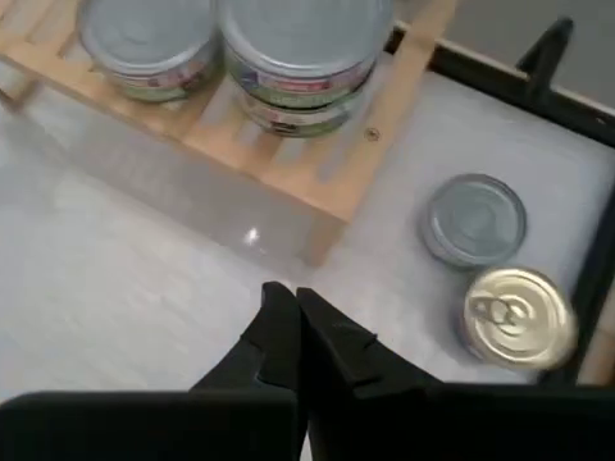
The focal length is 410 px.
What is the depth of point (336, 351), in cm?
6.9
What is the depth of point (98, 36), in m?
0.240
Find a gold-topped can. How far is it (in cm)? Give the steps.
Position in the image: (518, 315)
Opposite edges: (514, 368), (525, 269)
Size in the image = √((525 − 514)² + (368 − 269)²) = 100 px
Physical size ≈ 8.3 cm
Distance from the camera = focal length × physical size / size in the image = 410 × 8.3 / 100 = 34.0 cm
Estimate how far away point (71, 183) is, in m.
0.431
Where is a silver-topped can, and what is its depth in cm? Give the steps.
Position in the image: (470, 220)
Opposite edges: (438, 188), (509, 259)
Size in the image = √((509 − 438)² + (259 − 188)²) = 100 px
Physical size ≈ 8.7 cm
Distance from the camera = focal length × physical size / size in the image = 410 × 8.7 / 100 = 35.7 cm
